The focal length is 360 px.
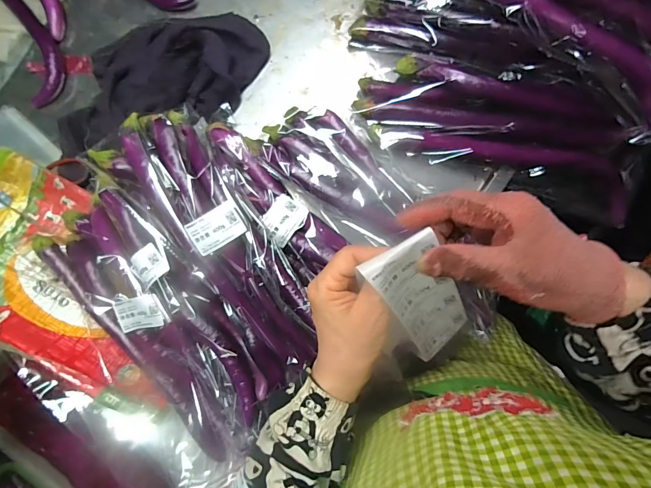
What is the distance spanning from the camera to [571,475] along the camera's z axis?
0.210 metres

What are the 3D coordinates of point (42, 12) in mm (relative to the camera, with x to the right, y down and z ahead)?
(-411, -335, 488)

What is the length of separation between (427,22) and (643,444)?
463 mm

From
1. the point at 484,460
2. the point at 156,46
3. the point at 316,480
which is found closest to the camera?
the point at 484,460

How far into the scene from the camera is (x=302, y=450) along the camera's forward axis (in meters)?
0.281

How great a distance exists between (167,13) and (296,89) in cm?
21.6

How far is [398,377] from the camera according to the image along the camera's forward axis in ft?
1.275

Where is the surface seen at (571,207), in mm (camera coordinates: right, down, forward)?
(308, -47, 484)

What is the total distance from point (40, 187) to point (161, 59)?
0.238 m

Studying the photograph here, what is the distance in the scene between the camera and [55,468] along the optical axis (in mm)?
816

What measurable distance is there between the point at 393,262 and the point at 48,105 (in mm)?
549

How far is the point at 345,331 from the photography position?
288 mm

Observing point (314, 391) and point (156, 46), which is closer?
point (314, 391)

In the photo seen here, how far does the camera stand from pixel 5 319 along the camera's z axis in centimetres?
41.9

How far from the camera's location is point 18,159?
44.9 cm

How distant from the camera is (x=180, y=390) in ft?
1.438

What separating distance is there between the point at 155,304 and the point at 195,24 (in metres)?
0.354

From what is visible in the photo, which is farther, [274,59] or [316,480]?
[274,59]

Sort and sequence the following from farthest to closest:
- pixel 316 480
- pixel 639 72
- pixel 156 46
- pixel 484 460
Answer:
pixel 156 46 > pixel 639 72 > pixel 316 480 > pixel 484 460

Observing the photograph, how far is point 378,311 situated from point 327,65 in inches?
14.69

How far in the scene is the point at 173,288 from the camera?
1.318 feet

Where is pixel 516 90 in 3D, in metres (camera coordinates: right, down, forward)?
(0.226, -0.184, 0.450)

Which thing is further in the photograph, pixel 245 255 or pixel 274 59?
pixel 274 59
